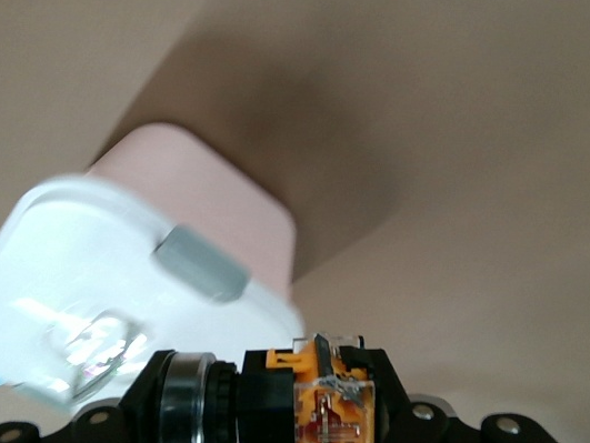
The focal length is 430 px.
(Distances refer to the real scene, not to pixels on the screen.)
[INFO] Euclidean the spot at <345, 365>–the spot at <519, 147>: 31 cm
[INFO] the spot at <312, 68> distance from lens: 35 cm
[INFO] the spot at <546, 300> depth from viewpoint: 48 cm
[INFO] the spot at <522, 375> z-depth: 57 cm
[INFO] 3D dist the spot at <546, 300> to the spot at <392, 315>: 17 cm
